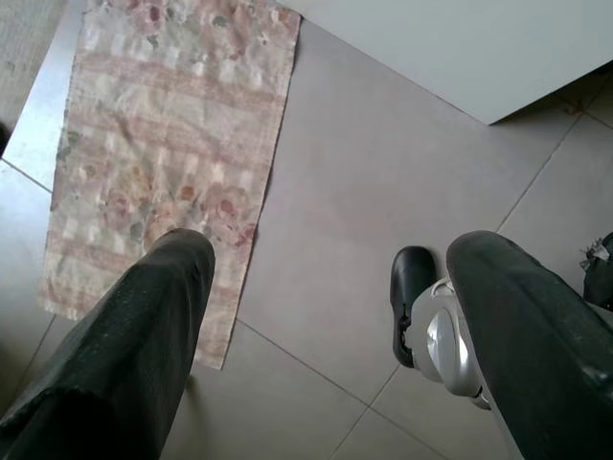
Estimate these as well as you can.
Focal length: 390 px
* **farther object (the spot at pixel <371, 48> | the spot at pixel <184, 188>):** the spot at pixel <184, 188>
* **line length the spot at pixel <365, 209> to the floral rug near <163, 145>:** 356 millimetres
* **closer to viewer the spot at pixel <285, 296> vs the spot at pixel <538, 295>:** the spot at pixel <538, 295>
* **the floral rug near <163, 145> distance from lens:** 658 millimetres
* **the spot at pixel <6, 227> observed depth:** 718 millimetres
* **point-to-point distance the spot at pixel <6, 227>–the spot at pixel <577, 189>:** 978 millimetres
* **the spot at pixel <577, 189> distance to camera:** 589 millimetres
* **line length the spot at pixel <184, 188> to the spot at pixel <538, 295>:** 650 millimetres
